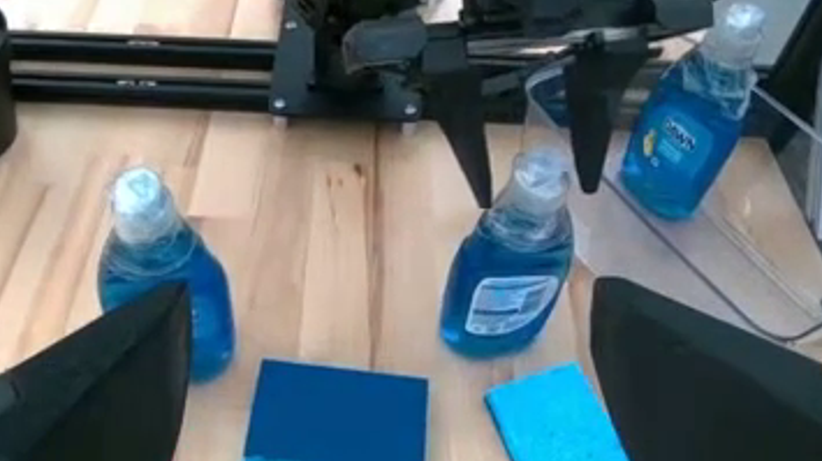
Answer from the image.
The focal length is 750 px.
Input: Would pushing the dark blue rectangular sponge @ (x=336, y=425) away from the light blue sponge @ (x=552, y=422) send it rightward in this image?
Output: no
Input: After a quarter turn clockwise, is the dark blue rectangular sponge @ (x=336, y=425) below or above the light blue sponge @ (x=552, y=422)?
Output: above
